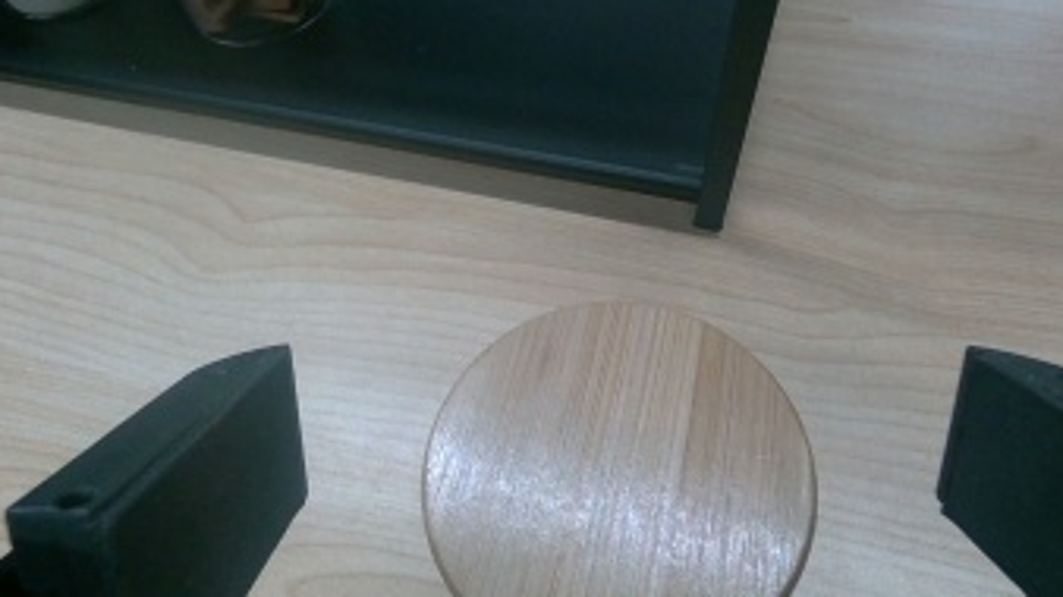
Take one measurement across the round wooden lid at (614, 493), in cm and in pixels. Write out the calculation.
True size ≈ 6.5 cm
Edge pixels: (426, 493), (812, 493)
Size in pixels = 812 - 426 = 386 px
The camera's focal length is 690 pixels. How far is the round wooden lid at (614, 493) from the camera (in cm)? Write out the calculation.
Depth = focal length * true size / size in pixels = 690 * 6.5 / 386 = 11.6 cm
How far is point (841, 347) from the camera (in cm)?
21.9
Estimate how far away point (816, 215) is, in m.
0.25
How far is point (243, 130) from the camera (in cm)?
28.9
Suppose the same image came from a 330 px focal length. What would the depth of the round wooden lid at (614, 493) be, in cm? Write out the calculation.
Depth = focal length * true size / size in pixels = 330 * 6.5 / 386 = 5.6 cm
